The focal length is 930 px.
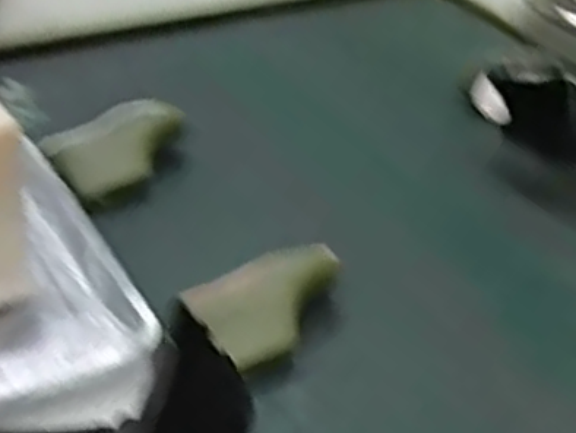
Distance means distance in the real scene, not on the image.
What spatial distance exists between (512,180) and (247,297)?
0.423m

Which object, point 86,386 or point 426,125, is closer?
point 86,386

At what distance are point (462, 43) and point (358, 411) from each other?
0.659 meters

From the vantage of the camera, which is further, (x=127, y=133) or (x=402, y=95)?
(x=402, y=95)

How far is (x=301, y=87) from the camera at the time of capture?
1.201 meters

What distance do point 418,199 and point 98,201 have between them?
35.8 centimetres

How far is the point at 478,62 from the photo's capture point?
1.286 metres

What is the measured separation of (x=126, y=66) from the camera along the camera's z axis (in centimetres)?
128.3

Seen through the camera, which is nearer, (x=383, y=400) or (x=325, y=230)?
(x=383, y=400)

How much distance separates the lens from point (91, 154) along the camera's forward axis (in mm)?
1027

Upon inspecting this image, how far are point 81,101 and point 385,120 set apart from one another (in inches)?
15.60

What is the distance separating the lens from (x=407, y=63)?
127.8 cm

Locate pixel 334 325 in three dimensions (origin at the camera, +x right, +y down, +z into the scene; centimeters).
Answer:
(4.6, 10.9, 92.2)

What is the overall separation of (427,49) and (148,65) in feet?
1.254

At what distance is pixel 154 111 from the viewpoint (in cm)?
111.3

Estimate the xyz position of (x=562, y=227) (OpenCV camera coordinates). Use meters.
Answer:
(0.309, 0.013, 1.063)

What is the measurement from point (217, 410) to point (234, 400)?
1.4 centimetres

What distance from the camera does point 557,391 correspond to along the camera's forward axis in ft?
3.094

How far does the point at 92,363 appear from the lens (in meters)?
0.716

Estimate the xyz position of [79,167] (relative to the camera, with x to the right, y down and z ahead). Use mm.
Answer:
(-227, -53, 1013)

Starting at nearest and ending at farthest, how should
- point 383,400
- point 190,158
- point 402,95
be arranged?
point 383,400, point 190,158, point 402,95

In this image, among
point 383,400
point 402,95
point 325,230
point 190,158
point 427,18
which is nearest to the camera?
point 383,400

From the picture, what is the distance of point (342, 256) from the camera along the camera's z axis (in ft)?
3.217
